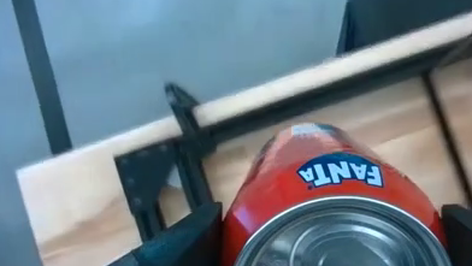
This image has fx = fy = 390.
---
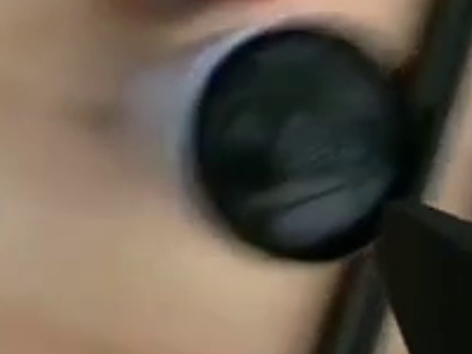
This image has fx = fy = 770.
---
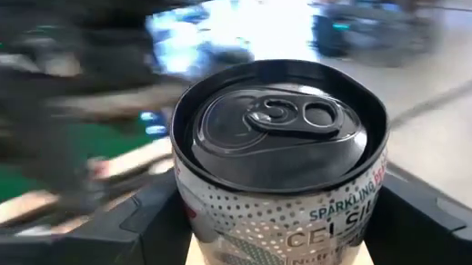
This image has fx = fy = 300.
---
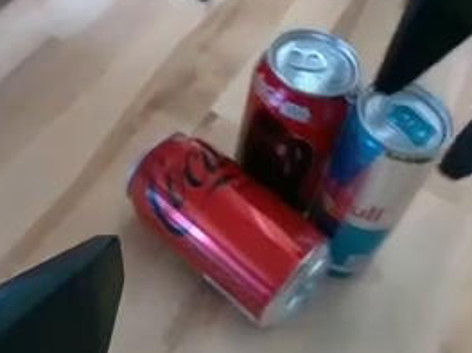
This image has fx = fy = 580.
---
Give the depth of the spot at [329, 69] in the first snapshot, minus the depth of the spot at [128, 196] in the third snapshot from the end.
5.6 cm
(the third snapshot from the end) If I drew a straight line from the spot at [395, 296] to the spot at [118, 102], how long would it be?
22.0 cm
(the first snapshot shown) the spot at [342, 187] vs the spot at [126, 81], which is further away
the spot at [126, 81]
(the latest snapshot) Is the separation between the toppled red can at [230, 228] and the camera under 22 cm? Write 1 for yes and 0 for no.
0
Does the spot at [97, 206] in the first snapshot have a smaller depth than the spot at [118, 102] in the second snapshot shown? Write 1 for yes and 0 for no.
0
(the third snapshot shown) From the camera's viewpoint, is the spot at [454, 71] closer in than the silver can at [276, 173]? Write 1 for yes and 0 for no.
0
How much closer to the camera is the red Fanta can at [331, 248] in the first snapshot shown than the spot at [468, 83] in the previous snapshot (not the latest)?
237.8 cm
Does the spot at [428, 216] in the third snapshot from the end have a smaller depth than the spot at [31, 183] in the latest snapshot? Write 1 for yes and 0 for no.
1
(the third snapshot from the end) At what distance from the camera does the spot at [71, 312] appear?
32.2 cm
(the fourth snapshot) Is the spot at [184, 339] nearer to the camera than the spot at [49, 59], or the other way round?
the spot at [184, 339]
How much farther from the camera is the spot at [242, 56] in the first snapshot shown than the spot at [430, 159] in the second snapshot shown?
92.2 cm
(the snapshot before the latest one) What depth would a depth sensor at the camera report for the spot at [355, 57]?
342.5 cm
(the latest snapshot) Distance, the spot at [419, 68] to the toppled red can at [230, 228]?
13.2 cm
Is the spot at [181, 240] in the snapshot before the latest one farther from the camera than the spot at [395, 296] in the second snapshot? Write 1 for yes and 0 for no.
0
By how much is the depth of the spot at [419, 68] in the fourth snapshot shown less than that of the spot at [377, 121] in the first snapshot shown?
9.3 cm
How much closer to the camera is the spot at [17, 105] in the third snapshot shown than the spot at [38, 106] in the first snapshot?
123.0 cm
